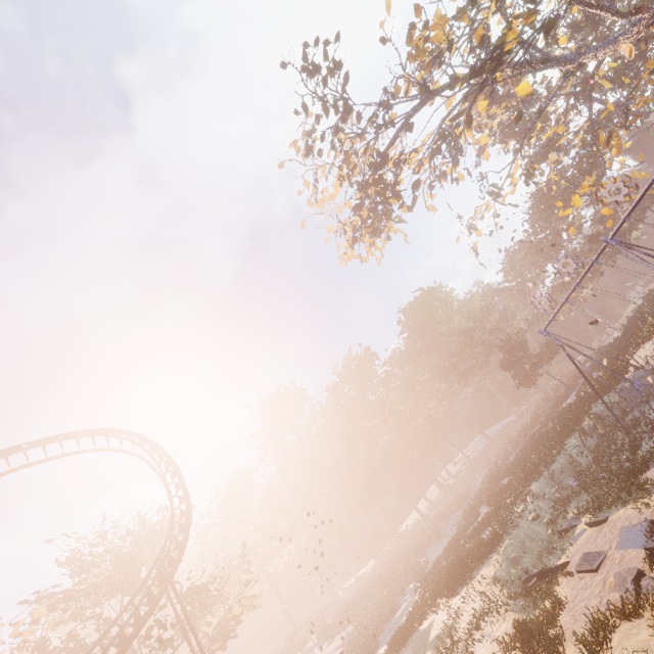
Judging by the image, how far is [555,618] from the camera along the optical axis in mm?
10859

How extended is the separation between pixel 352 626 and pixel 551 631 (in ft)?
124

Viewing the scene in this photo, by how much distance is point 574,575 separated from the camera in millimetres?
11953

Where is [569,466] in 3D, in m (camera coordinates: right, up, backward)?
(14.84, -8.53, -20.00)

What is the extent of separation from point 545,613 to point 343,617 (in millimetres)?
38276

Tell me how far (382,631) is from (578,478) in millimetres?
24587

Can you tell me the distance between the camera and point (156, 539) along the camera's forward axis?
25.8 m

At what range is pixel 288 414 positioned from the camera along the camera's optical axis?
229ft

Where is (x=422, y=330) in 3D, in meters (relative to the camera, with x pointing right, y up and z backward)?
(17.07, -0.64, -58.44)

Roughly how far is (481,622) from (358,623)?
105ft

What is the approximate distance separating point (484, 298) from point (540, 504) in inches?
1706

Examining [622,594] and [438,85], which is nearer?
[622,594]

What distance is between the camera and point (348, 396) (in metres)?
73.6

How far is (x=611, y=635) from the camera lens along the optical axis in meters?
7.94

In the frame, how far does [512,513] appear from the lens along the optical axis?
2067 centimetres

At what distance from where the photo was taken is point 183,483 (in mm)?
21234

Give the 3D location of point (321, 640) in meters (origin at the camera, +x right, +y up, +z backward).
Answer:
(-0.70, -38.91, -40.62)

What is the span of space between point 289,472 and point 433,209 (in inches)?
1972

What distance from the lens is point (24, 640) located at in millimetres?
20422

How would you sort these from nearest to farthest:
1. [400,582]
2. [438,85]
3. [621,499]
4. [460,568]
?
[621,499], [460,568], [438,85], [400,582]

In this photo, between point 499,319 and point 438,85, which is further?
point 499,319

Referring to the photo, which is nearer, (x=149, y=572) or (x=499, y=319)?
(x=149, y=572)

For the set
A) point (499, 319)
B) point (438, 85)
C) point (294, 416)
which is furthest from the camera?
point (294, 416)
